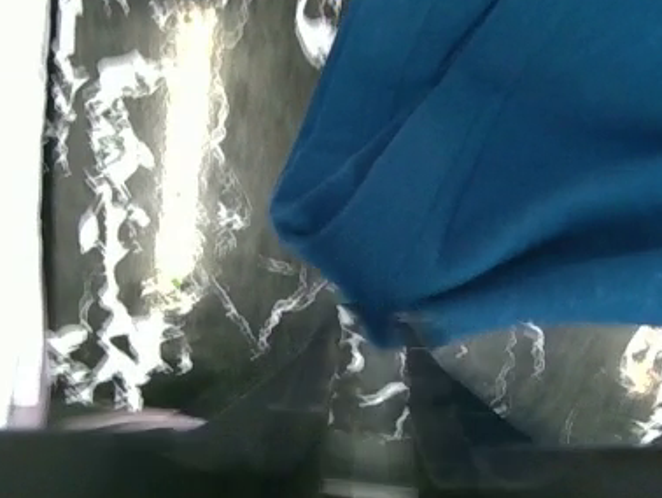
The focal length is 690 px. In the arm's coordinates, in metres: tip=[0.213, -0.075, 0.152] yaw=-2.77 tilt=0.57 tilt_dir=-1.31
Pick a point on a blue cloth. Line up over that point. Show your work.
Blue cloth: at (596, 121)
Going straight down, the gripper lands at: (353, 194)
Error right in the image ≈ 0.097 m
Error up in the image ≈ 0.025 m
Image right, in the arm's axes = (cos(yaw), sin(yaw)) = (cos(-2.77), sin(-2.77)) = (-0.932, -0.363)
Image up, in the arm's axes = (-sin(yaw), cos(yaw)) = (0.363, -0.932)
Move = error right × image right + error up × image up = 0.097 × (-0.932, -0.363) + 0.025 × (0.363, -0.932) = (-0.081, -0.059) m
Target = tip + move = (0.213, -0.075) + (-0.081, -0.059) = (0.132, -0.134) m
Distance to move = √((-0.081)² + (-0.059)²) = 0.100 m
Already lined up (within 0.02 m)? 0.100 ≥ 0.02, so no
